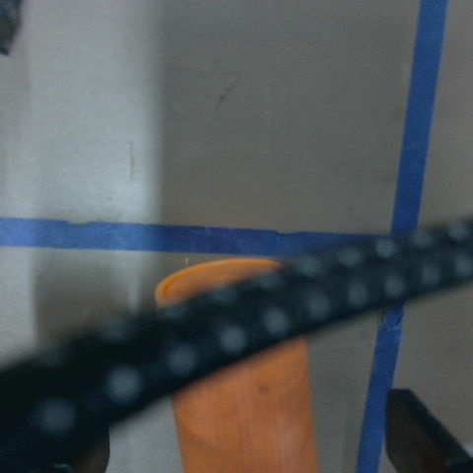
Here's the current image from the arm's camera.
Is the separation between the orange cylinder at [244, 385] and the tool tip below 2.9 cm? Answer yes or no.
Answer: Yes
